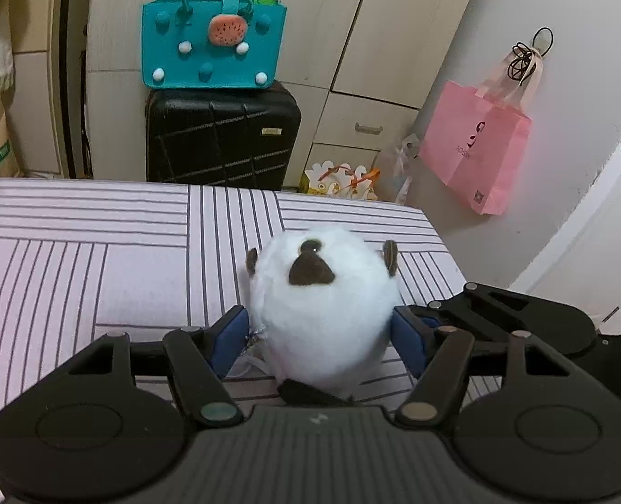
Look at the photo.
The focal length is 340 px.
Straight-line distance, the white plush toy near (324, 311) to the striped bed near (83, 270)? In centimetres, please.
It's about 15.3 centimetres.

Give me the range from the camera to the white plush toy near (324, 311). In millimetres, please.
139 millimetres, roughly.

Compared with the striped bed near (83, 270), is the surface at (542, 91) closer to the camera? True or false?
False

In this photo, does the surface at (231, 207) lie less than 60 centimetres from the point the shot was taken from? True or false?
True

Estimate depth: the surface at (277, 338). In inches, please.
Roughly 5.7 inches.

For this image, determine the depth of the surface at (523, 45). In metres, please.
Looks like 0.599 metres.

